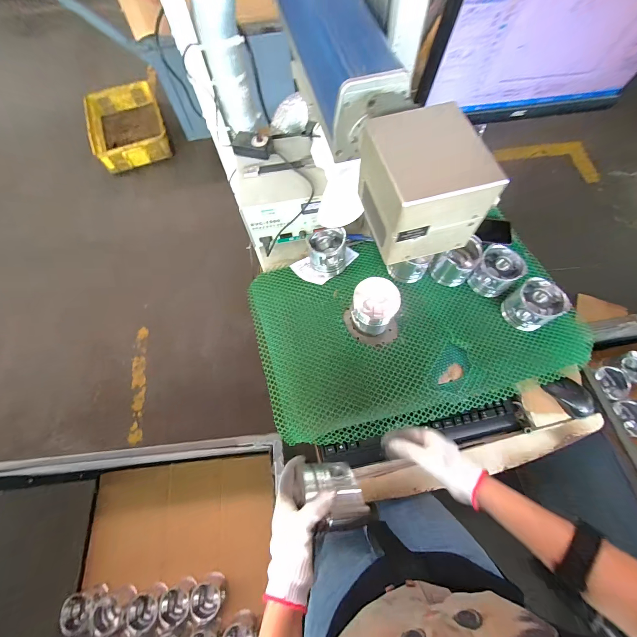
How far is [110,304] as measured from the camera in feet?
5.118

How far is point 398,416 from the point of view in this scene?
59.2 cm

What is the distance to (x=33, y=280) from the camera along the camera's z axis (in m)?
1.470

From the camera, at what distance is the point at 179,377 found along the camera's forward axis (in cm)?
137.8

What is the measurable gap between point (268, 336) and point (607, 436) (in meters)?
0.780

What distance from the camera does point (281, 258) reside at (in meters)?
0.774

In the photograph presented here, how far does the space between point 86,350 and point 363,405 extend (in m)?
1.558

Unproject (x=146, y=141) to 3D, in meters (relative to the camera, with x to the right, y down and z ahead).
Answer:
(-1.026, -1.061, 1.777)

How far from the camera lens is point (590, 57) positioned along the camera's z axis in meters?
0.501

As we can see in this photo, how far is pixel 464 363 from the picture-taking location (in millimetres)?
625

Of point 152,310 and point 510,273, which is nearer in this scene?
point 510,273

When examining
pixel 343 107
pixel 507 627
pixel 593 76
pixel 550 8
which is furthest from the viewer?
pixel 593 76

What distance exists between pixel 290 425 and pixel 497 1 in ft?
2.428

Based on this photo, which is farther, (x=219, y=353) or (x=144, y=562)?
(x=219, y=353)

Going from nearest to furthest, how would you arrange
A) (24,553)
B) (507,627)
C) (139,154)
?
(507,627)
(24,553)
(139,154)

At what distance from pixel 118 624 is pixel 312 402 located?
36.70 inches

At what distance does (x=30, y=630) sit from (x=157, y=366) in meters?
0.896

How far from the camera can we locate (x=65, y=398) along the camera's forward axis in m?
1.355

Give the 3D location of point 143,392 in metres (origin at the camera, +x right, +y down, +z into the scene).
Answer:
(-0.806, 0.341, 1.372)

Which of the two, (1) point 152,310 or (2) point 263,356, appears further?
(1) point 152,310

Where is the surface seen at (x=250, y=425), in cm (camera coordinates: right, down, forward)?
(-28.9, 45.6, 126.1)

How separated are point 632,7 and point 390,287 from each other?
533mm

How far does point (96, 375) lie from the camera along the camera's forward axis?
1454 millimetres
